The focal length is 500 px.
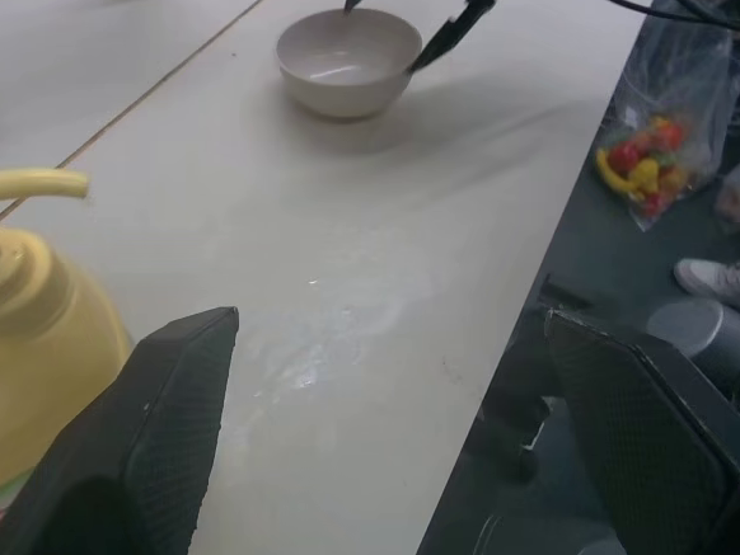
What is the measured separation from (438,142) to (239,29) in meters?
0.232

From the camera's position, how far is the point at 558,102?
456mm

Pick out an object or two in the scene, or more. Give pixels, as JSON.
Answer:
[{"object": "bottle", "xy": [12, 328]}]

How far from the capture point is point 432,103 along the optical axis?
0.444 meters

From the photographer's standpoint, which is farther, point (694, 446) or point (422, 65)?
point (422, 65)

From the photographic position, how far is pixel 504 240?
38.7 cm

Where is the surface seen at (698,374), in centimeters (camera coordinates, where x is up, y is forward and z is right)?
(-1.4, 7.1, 4.7)

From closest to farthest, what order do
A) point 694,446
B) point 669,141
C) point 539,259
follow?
point 694,446 < point 539,259 < point 669,141

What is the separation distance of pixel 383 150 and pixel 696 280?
3.126ft

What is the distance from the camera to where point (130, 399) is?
0.209 ft

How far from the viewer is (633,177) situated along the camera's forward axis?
1.168 m

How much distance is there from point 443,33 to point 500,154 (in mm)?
110

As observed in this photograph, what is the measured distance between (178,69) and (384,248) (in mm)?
264

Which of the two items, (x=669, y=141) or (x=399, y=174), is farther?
(x=669, y=141)

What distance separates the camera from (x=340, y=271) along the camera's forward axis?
0.363 meters

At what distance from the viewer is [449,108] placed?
443 mm

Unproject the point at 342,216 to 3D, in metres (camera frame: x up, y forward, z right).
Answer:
(0.047, 0.387, -0.021)

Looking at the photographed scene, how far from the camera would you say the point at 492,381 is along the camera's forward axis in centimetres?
33.2
